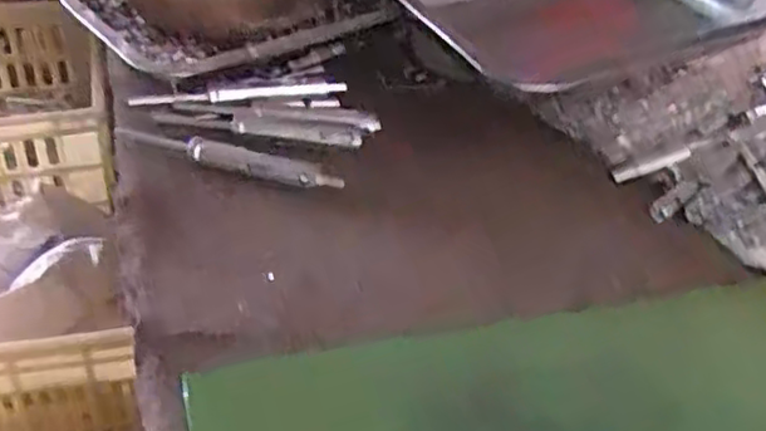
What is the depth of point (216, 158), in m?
0.549
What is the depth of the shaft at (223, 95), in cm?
61.5
